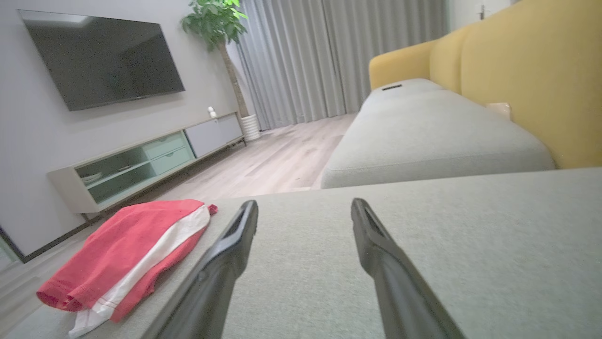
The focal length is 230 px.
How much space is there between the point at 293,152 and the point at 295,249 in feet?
6.669

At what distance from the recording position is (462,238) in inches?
9.69

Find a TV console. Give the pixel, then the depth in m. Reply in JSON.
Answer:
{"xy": [140, 165], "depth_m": 1.962}

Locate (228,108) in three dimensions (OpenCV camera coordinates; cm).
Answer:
(-110.4, -122.3, 353.0)

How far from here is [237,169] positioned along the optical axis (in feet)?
7.367

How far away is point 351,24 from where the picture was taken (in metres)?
3.126

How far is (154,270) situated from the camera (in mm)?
314

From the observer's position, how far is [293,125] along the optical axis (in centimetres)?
398.1

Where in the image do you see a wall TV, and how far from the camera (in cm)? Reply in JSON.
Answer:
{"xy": [101, 56], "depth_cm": 189.9}

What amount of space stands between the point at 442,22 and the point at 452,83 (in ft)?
7.112

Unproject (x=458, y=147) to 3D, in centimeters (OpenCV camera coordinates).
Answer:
(38.6, -10.0, 56.1)

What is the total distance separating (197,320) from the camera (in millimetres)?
58

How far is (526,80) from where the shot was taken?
618 mm

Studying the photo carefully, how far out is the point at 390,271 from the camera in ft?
0.225

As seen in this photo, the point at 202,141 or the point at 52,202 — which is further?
the point at 202,141

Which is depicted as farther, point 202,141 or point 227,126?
point 227,126

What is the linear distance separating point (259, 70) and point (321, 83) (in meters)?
1.070

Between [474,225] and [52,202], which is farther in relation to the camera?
[52,202]

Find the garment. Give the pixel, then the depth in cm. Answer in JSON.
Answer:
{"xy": [127, 249], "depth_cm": 32.8}

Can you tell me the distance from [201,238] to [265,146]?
8.651 ft
